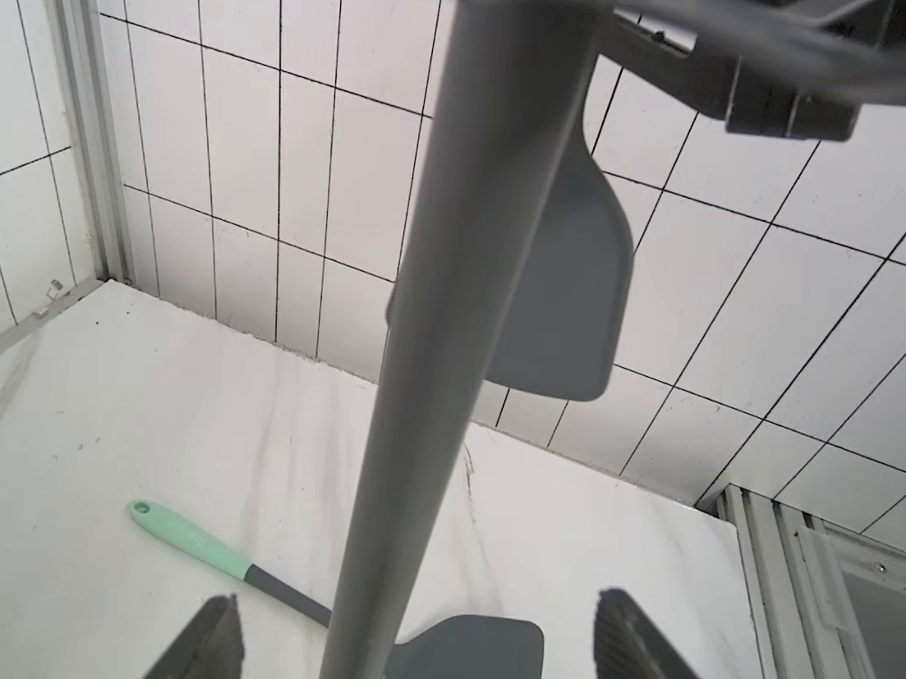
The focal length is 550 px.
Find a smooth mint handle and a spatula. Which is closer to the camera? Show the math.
Smooth mint handle: at (163, 521), depth: about 40.9 cm
Spatula: at (465, 672), depth: about 36.0 cm
Comparison: 36.0 < 40.9
Answer: spatula
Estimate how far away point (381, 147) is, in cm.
49.3
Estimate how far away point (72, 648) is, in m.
0.34
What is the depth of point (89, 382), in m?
0.49
